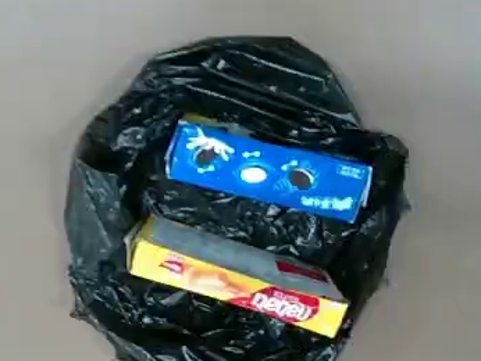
### With a single light equally far from each, which of the wrinkled black bag located at x=217, y=357 or the blue packet located at x=212, y=157 would shade a tinier patch of the surface behind it?
The blue packet

### If both were equally far from the lens, would the wrinkled black bag located at x=217, y=357 block less of the view behind it than the blue packet located at x=212, y=157?
No

